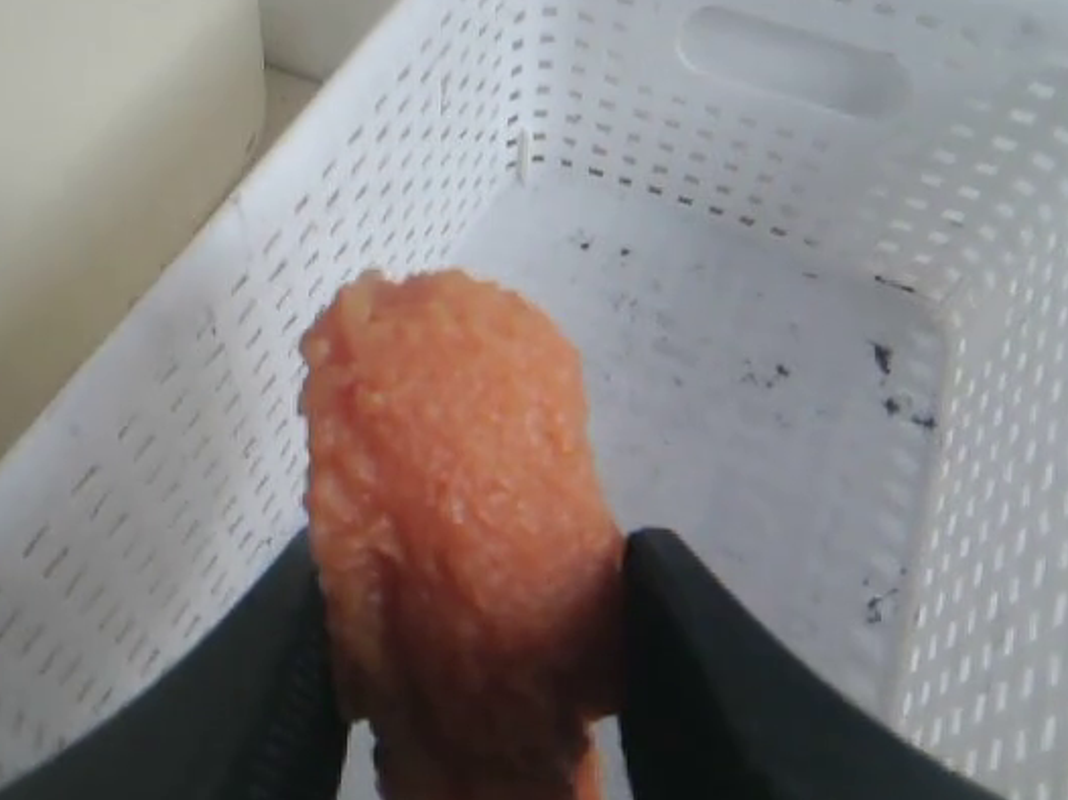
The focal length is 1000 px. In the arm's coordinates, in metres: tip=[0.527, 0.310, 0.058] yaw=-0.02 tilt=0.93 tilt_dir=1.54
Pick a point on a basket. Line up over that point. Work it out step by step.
Basket: at (807, 173)
Where the gripper would land: (493, 602)
Error right in the picture ≈ 0.082 m
Error up in the picture ≈ 0.132 m
Picture right, in the arm's axes = (cos(yaw), sin(yaw)) = (cos(-0.02), sin(-0.02)) = (1.000, -0.020)
Picture up, in the arm's axes = (-sin(yaw), cos(yaw)) = (0.020, 1.000)
Move = error right × picture right + error up × picture up = 0.082 × (1.000, -0.020) + 0.132 × (0.020, 1.000) = (0.085, 0.130) m
Goal = tip + move = (0.527, 0.310) + (0.085, 0.130) = (0.612, 0.440) m
Length of the move = √(0.085² + 0.130²) = 0.155 m
Lined up to begin with (within 0.02 m)? 0.155 ≥ 0.02, so no
